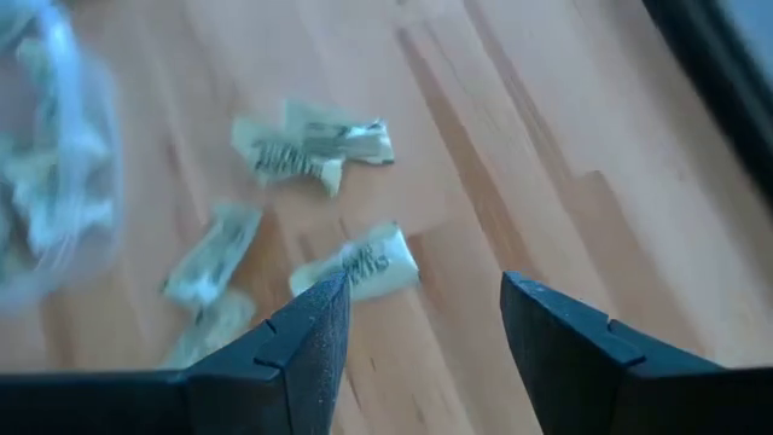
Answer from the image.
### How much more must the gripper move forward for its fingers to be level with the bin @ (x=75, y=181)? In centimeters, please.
About 9.8 cm, forward only.

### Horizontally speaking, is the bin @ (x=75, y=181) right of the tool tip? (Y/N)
N

